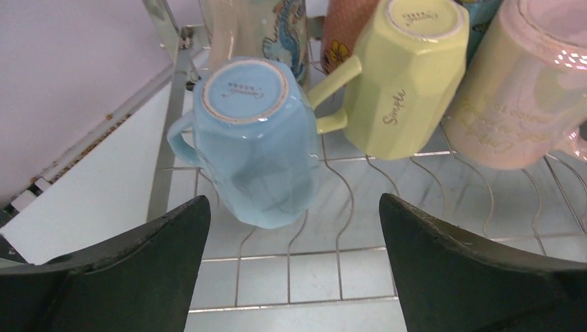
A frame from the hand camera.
Prompt: Which side of the patterned beige mug at (x=256, y=30) needs a block so the pink mug at (x=512, y=104) can't slide sideways into it, right or left, from the camera's view?
Response: Right

Prompt: When the pink mug at (x=512, y=104) and the patterned beige mug at (x=256, y=30) are slid together sideways, which edge of the patterned beige mug at (x=256, y=30) makes contact, left or right?
Response: Right

